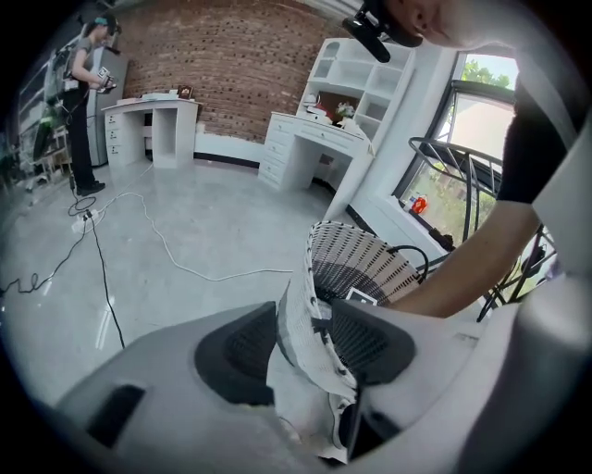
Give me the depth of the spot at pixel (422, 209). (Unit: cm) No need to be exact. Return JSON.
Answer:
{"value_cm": 108}
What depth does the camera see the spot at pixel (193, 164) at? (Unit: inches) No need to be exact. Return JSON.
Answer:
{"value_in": 56}
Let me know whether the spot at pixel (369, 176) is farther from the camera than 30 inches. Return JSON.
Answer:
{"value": true}
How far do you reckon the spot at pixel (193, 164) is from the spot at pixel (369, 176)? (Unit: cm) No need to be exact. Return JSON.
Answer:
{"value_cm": 214}
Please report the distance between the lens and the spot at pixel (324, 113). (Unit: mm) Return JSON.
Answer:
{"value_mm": 974}
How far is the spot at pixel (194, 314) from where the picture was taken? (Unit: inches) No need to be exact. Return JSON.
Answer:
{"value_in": 16}
